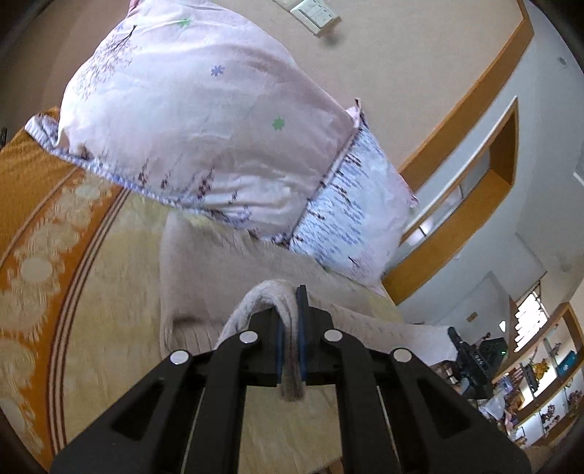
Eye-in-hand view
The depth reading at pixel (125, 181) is 276 millimetres.
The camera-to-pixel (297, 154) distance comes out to 402 millimetres.
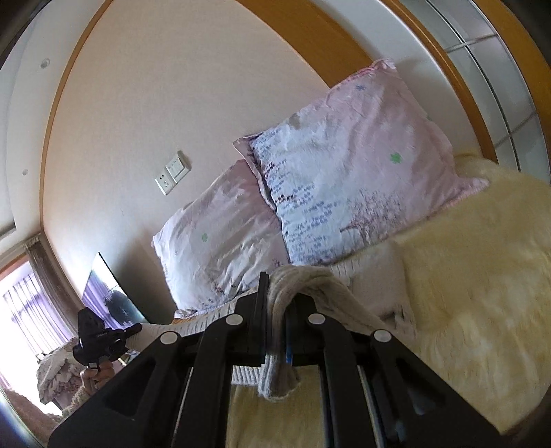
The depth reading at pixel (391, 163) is 342 millimetres.
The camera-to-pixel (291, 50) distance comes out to 461 millimetres.
